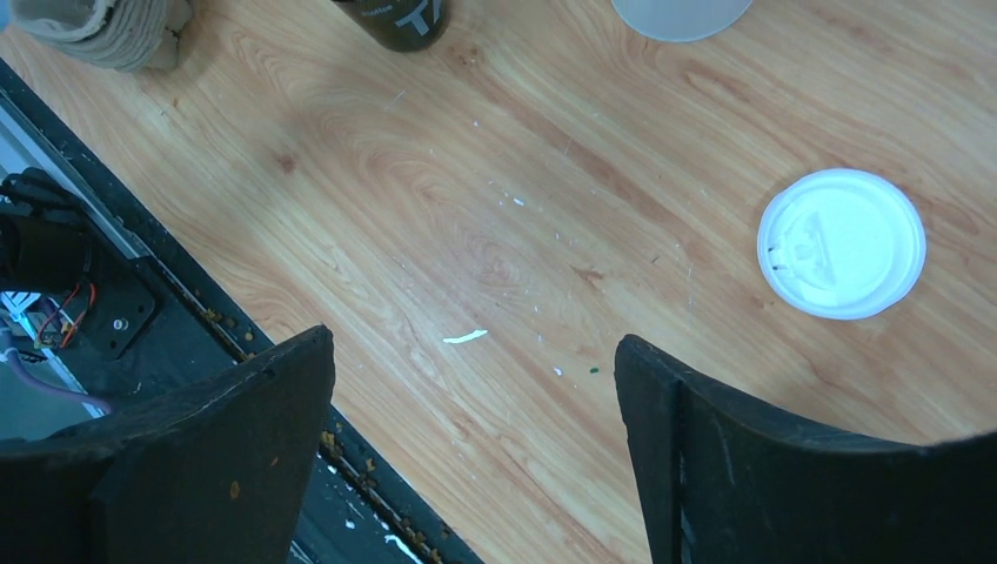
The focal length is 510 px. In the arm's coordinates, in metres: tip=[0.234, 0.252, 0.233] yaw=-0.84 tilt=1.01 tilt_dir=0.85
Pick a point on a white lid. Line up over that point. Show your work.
White lid: at (842, 241)
Going straight down, the gripper lands at: (546, 339)
Error right in the image ~ 0.188 m
Error up in the image ~ 0.058 m
Image right, in the arm's axes = (cos(yaw), sin(yaw)) = (cos(-0.84), sin(-0.84)) = (0.667, -0.745)
Image up, in the arm's axes = (-sin(yaw), cos(yaw)) = (0.745, 0.667)
Move = error right * image right + error up * image up = 0.188 * (0.667, -0.745) + 0.058 * (0.745, 0.667) = (0.169, -0.101) m
New position = tip + move = (0.234, 0.252) + (0.169, -0.101) = (0.403, 0.151) m
Length of the move = sqrt(0.169**2 + (-0.101)**2) = 0.197 m
Lined up before moving (within 0.02 m)? 0.197 >= 0.02, so no
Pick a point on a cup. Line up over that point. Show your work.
Cup: at (694, 28)
Going straight down, the gripper lands at: (546, 339)
Error right in the image ~ 0.108 m
Error up in the image ~ 0.211 m
Image right, in the arm's axes = (cos(yaw), sin(yaw)) = (cos(-0.84), sin(-0.84)) = (0.667, -0.745)
Image up, in the arm's axes = (-sin(yaw), cos(yaw)) = (0.745, 0.667)
Move = error right * image right + error up * image up = 0.108 * (0.667, -0.745) + 0.211 * (0.745, 0.667) = (0.229, 0.060) m
New position = tip + move = (0.234, 0.252) + (0.229, 0.060) = (0.463, 0.312) m
Length of the move = sqrt(0.229**2 + 0.060**2) = 0.237 m
Lined up before moving (within 0.02 m)? 0.237 >= 0.02, so no
